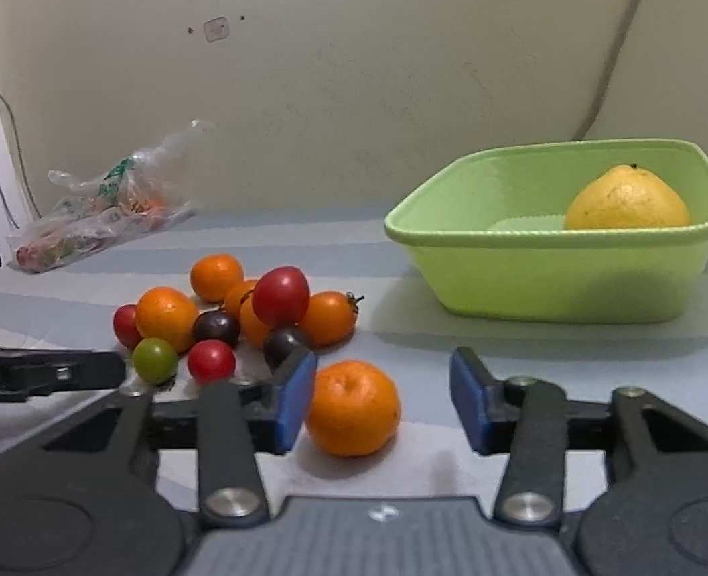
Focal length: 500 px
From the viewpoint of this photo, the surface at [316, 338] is 26.4 cm away.
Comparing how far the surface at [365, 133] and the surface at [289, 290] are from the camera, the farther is the surface at [365, 133].
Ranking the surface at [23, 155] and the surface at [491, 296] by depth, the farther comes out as the surface at [23, 155].
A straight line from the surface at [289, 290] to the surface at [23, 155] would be 81.7 cm long.
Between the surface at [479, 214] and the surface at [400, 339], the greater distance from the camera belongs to the surface at [479, 214].
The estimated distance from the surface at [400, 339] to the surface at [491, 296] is 5.3 cm.
